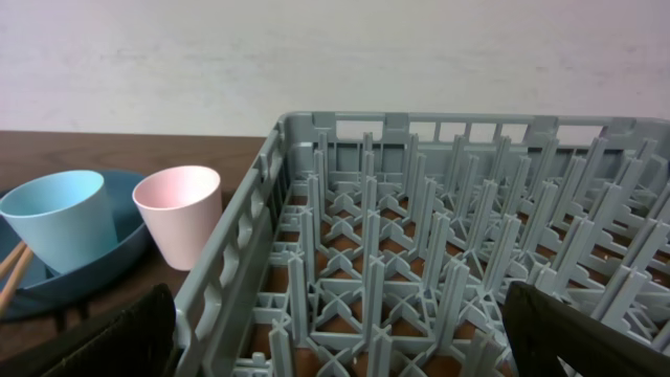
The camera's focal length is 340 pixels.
Query: Is the dark-blue plate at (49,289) less than 200 millimeters away from the gripper tips or not?
Result: no
Query: What's the distance to the small light-blue cup from the camera position (mm)? Answer in a sentence.
Result: From where the picture was taken, the small light-blue cup is about 276 millimeters away.
Query: Please report the left/right offset of the small light-blue cup from the gripper. Measure in mm. Answer in a sentence.
Result: Laterally, the small light-blue cup lies away from the gripper tips by 223 millimeters to the left.
